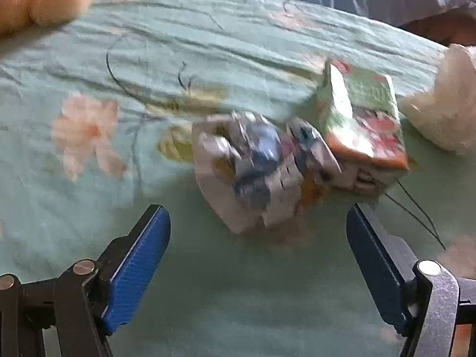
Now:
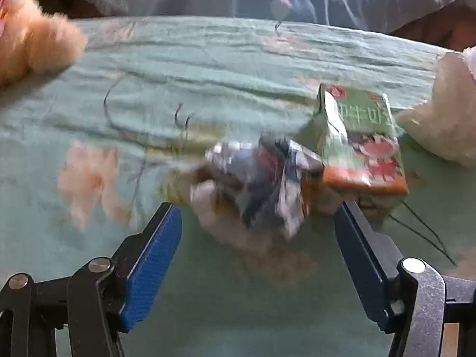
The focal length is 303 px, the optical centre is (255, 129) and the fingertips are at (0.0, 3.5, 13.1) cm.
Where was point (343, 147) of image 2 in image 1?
[347, 118]
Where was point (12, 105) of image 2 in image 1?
[11, 54]
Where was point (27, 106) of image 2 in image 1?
[26, 55]
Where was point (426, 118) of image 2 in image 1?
[427, 105]
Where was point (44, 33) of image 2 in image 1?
out of view
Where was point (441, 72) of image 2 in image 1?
[444, 63]
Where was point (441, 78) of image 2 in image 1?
[444, 69]
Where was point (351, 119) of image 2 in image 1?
[356, 94]
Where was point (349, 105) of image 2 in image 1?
[354, 81]
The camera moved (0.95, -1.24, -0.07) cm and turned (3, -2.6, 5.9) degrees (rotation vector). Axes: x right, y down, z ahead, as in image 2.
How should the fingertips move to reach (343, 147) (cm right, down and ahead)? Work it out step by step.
Match in image 1: (347, 118)
Lens distortion: small
With the camera's turn undone = (347, 118) rotated by (-3, 2.6, -5.9) degrees = (361, 124)
Disparity in y = 124 − 147 = -23 px
Pixels from centre = 124 − 129 = -5 px
Depth = (focal length × move down − pixels from centre × move ahead) ÷ disparity = (303 × (-1.24) − (-5) × (-0.07)) ÷ (-23) = (-375.72 − 0.35) ÷ (-23) = -376.07 ÷ (-23) = 16.4 cm
Right of the camera ≈ 4.9 cm
Down from the camera ≈ 1.0 cm
Offset = (right, down, depth) − fingertips = (4.9, 1.0, 16.4) − (0.0, 3.5, 13.1) = (4.9, -2.5, 3.3) cm
Is that point where the fingertips would close? no
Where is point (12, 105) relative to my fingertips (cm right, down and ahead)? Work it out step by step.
Match in image 1: (11, 54)
Lens distortion: too large to triangulate
Depth ≈ 21.5 cm
Right of the camera ≈ -22.8 cm
Down from the camera ≈ -2.3 cm
Offset = (right, down, depth) − fingertips = (-22.8, -2.3, 21.5) − (0.0, 3.5, 13.1) = (-22.8, -5.8, 8.4) cm
Is that point where the fingertips would close? no
